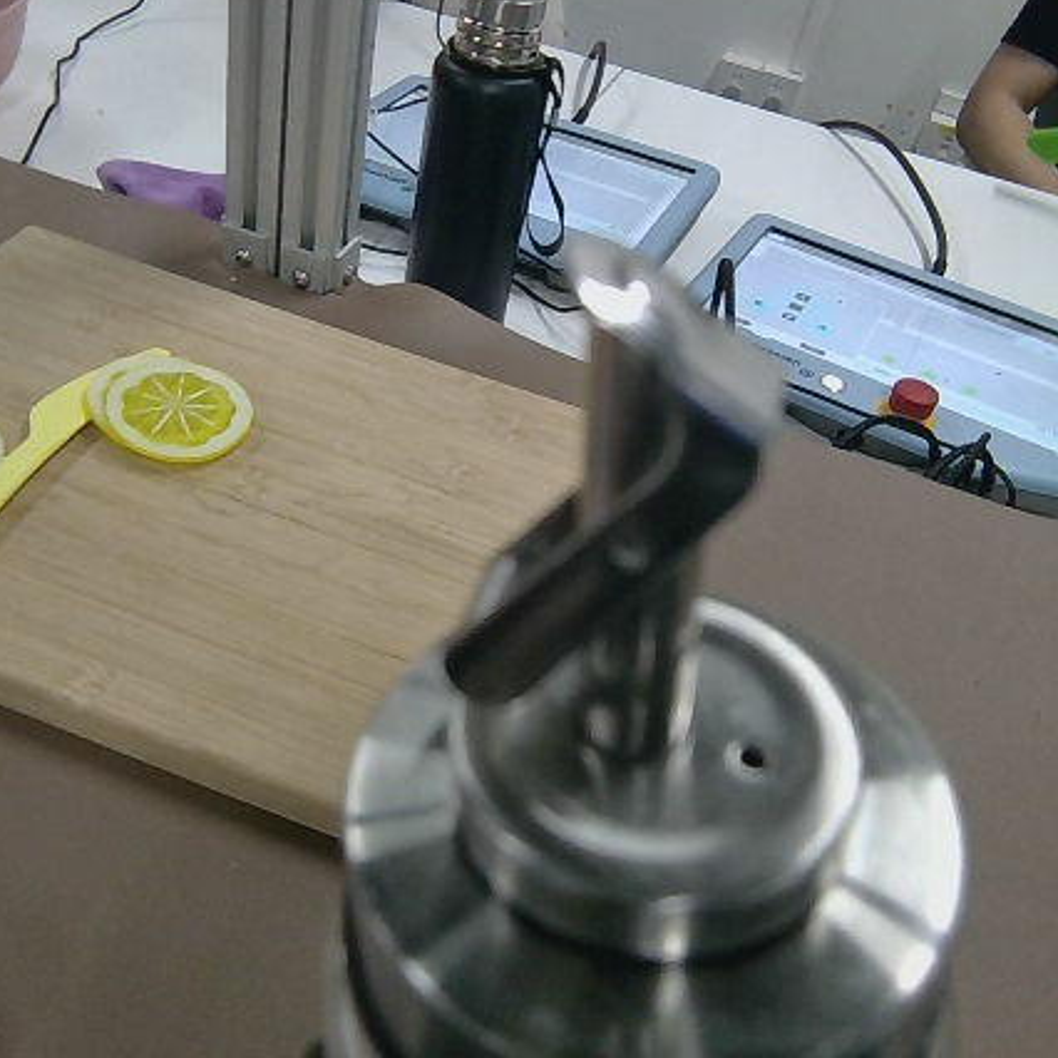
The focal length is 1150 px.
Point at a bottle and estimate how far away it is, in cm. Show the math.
Position in the image: (490, 70)
Endpoints: (426, 132), (538, 154)
Span in pixels = √((538 − 426)² + (154 − 132)²) = 114 px
Actual span ≈ 6.7 cm
Depth = focal length × actual span / span in pixels = 1150 × 6.7 / 114 = 67.6 cm
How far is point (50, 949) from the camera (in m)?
0.325
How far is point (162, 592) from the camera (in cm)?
41.0
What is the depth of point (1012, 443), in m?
0.720
